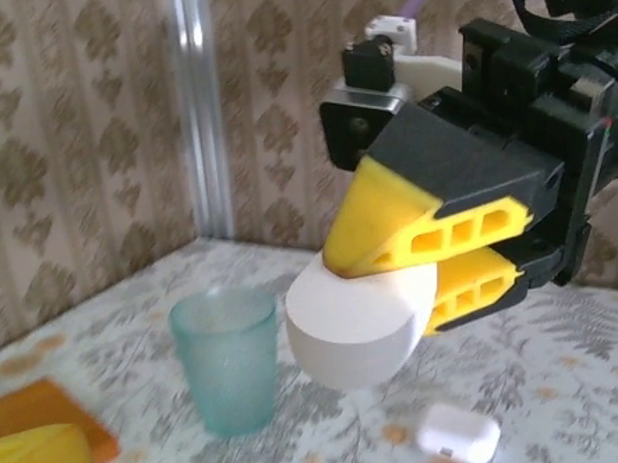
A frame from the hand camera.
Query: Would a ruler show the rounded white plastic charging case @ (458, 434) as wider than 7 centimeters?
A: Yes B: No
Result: B
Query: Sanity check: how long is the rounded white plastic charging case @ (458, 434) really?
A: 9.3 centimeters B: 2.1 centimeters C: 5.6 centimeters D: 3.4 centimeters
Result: C
